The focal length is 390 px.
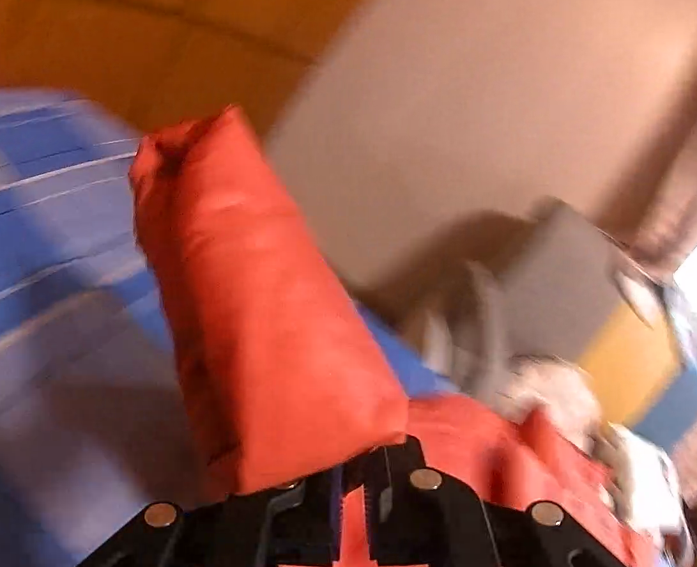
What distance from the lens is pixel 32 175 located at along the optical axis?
30.4cm

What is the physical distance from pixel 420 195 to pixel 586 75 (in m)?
0.782

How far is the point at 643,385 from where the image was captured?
106.4 centimetres

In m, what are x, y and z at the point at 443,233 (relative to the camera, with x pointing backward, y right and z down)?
(-1.407, 0.342, -0.183)

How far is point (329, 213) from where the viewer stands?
58.87 inches

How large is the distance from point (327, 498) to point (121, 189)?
0.424m

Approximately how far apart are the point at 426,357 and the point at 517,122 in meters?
0.869

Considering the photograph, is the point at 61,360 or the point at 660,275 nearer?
the point at 61,360

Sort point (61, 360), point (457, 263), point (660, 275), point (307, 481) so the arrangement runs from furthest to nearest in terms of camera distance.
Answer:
1. point (457, 263)
2. point (660, 275)
3. point (61, 360)
4. point (307, 481)

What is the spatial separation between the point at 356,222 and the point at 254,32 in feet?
2.613

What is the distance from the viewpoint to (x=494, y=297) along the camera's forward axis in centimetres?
105.2

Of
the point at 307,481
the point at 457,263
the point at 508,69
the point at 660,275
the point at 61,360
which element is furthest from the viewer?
the point at 457,263

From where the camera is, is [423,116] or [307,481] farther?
[423,116]

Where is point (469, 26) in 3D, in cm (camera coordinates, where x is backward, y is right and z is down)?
(-113.2, 42.2, -90.7)

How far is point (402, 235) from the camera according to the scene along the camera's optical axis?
57.02 inches

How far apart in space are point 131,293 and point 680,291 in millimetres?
1667

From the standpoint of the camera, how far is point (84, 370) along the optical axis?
220mm

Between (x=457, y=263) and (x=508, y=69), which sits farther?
(x=457, y=263)

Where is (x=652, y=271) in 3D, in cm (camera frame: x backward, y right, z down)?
(-101.8, 99.3, -5.6)

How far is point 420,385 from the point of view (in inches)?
17.96

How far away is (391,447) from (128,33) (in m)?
0.805

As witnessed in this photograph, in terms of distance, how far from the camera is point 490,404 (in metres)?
0.675

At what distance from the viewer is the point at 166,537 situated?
0.055 meters
